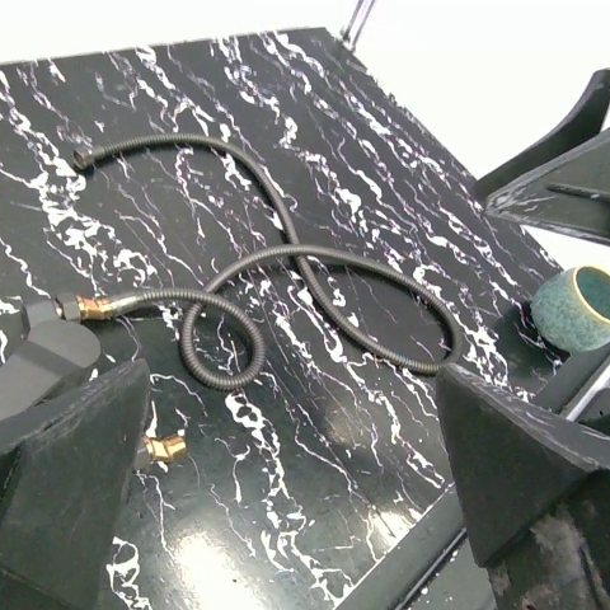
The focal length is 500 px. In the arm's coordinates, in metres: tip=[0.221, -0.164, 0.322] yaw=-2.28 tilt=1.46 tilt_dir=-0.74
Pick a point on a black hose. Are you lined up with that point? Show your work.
Black hose: pixel (202, 298)
Going straight down, the gripper lands at: (166, 537)
Offset right in the picture ≈ -0.001 m
Offset up in the picture ≈ 0.218 m
Picture right, in the arm's axes = (cos(yaw), sin(yaw)) = (cos(-2.28), sin(-2.28)) = (-0.651, -0.759)
Picture up, in the arm's axes = (-sin(yaw), cos(yaw)) = (0.759, -0.651)
Move = offset right × picture right + offset up × picture up = -0.001 × (-0.651, -0.759) + 0.218 × (0.759, -0.651) = (0.166, -0.141) m
Goal = tip + move = (0.221, -0.164) + (0.166, -0.141) = (0.387, -0.305) m
Distance to move = √(0.166² + (-0.141)²) = 0.218 m
Lined up (within 0.02 m)? 0.218 ≥ 0.02, so no
